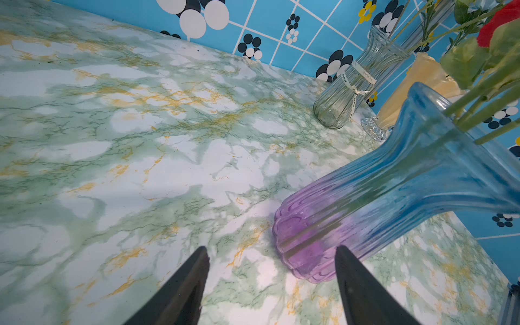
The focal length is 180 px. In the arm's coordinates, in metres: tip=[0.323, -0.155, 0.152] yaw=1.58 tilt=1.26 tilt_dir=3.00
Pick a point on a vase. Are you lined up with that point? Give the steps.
Vase: at (336, 104)
Going straight down, the gripper lands at: (208, 294)
Offset right in the image ≈ 0.218 m
Offset up in the image ≈ 0.369 m
Image right, in the arm's axes = (cos(yaw), sin(yaw)) = (cos(1.58), sin(1.58)) = (-0.009, 1.000)
Image up, in the arm's axes = (-sin(yaw), cos(yaw)) = (-1.000, -0.009)
Move = offset right · image right + offset up · image up = 0.218 · (-0.009, 1.000) + 0.369 · (-1.000, -0.009) = (-0.371, 0.215) m
New position = tip + move = (0.323, -0.155) + (-0.371, 0.215) = (-0.048, 0.060) m
Length of the move = √((-0.371)² + 0.215²) = 0.429 m
Lined up (within 0.02 m)? 0.429 ≥ 0.02, so no
